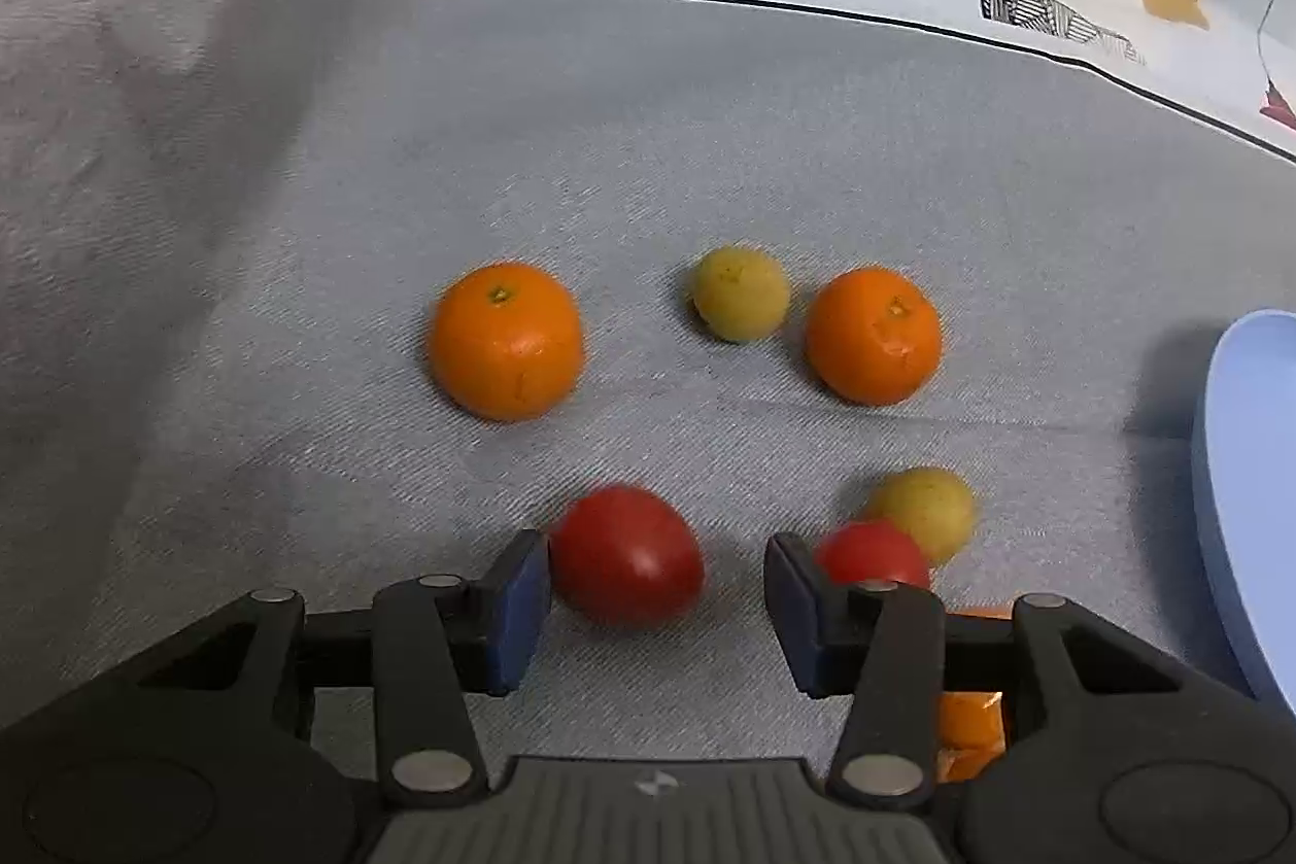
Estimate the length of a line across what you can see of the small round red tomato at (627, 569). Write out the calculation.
True size ≈ 2.9 cm
Opposite edges: (627, 485), (627, 624)
Apparent size = 624 - 485 = 139 px
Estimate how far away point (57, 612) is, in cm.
10.6
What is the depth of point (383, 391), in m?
0.18
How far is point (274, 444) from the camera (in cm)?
16.1
